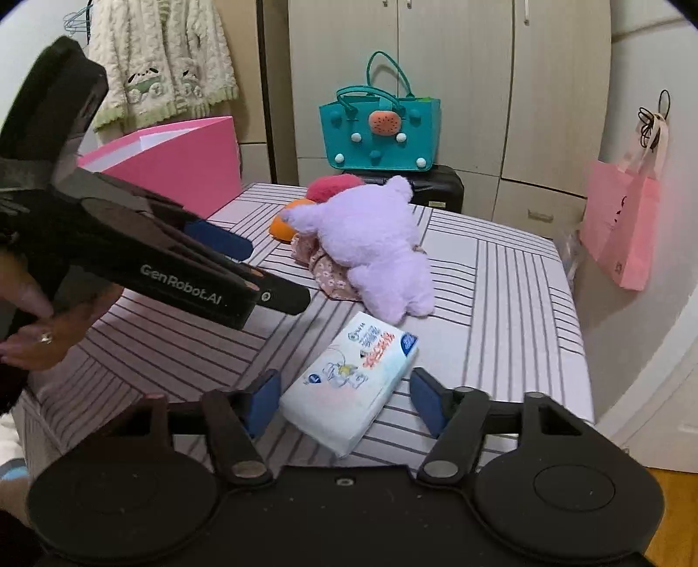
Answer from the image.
Q: Distance of the tissue pack at x=353, y=379 from the lens, in cm? Tell me briefly.
A: Approximately 16.1 centimetres.
Q: Measured from the camera, is pixel x=469, y=125 farther than pixel x=365, y=216?
A: Yes
Q: Under 30 centimetres from the camera, pixel x=359, y=271?
A: Yes
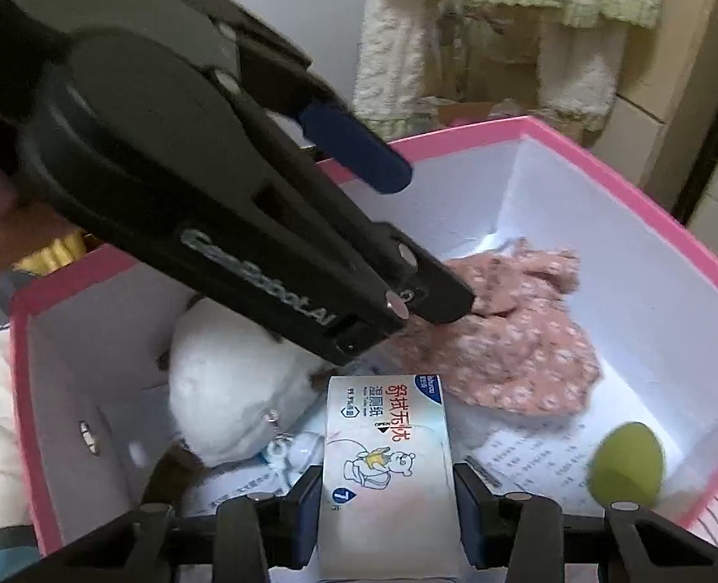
Q: Distance of the white tissue pack at x=384, y=470 from the lens, in cm? Tell me briefly.
A: Approximately 13.0 centimetres.
Q: Under 30 centimetres from the camera, the white plush toy at x=237, y=391?
A: Yes
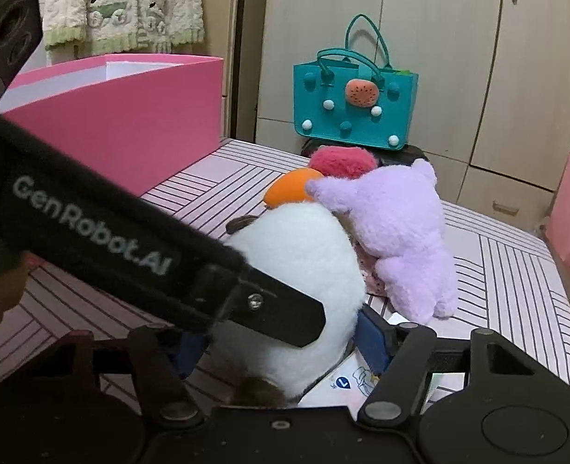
Q: Distance of the printed card at x=355, y=381 from the lens, in cm? Tell me briefly.
A: Approximately 13.7 centimetres.
Q: Under 11 centimetres from the camera, the open pink box at x=122, y=110?
A: No
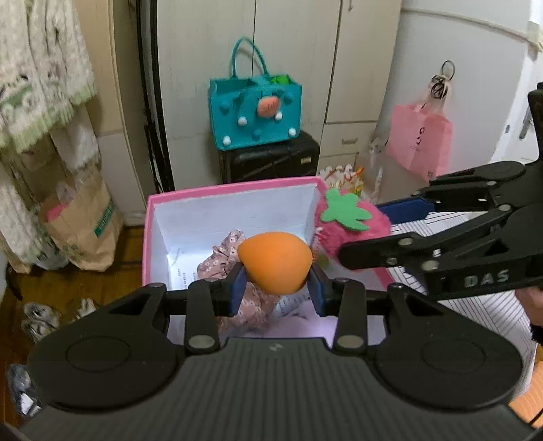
Q: Distance of pixel x=280, y=69 from the lens, in cm? Tell me briefly.
A: Approximately 86.4 centimetres.
Q: Under 60 centimetres from the camera, the pink box at x=234, y=191?
A: Yes
